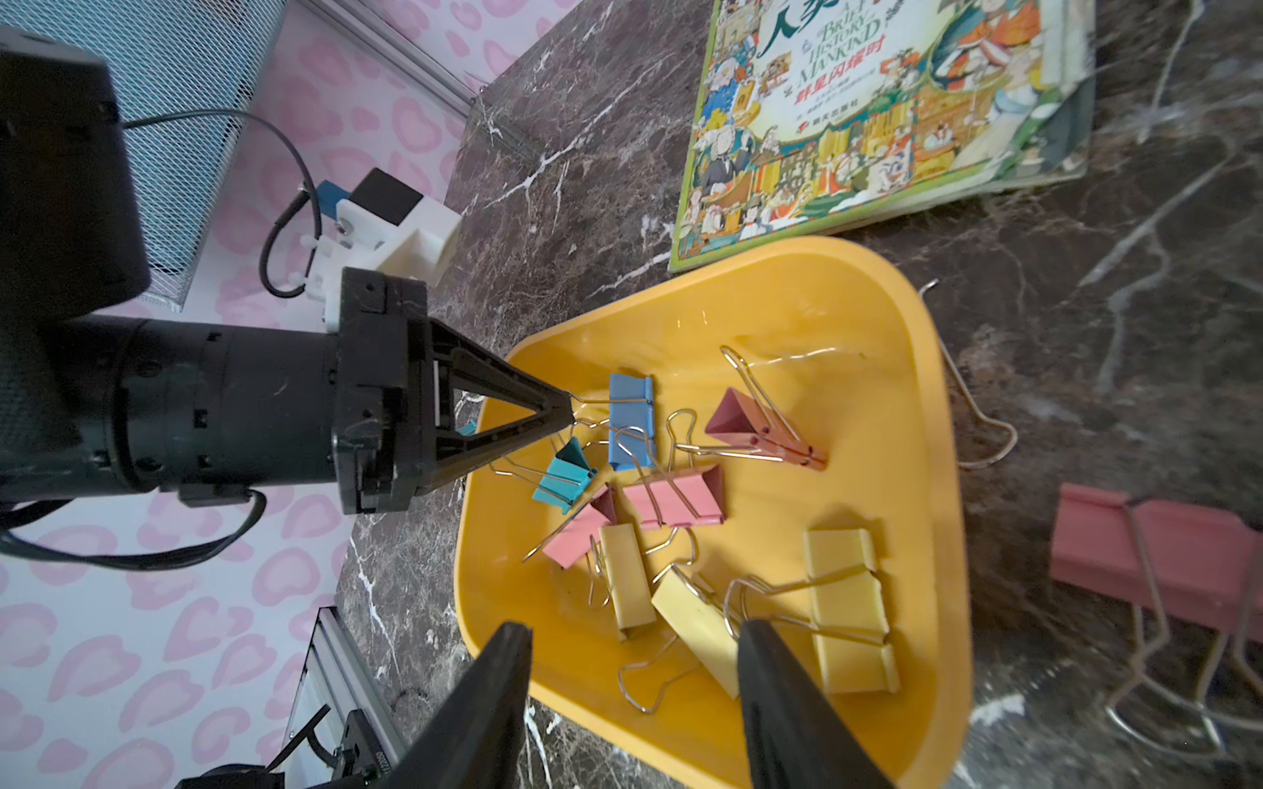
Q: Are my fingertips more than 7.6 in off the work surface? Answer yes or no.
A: No.
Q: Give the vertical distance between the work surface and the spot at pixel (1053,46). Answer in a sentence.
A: It's 0.7 in up.
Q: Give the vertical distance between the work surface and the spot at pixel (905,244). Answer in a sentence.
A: Its height is 0.0 in.
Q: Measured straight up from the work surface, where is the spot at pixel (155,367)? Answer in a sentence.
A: It's 8.1 in up.
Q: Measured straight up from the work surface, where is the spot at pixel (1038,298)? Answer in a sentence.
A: Its height is 0.0 in.
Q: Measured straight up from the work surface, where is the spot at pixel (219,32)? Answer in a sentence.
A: Its height is 10.2 in.
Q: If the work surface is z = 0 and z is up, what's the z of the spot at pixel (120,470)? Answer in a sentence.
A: It's 8.1 in up.
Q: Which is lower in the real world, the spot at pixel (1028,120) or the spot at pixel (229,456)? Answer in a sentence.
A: It's the spot at pixel (1028,120).
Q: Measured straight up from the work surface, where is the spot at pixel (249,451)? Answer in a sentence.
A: It's 7.1 in up.
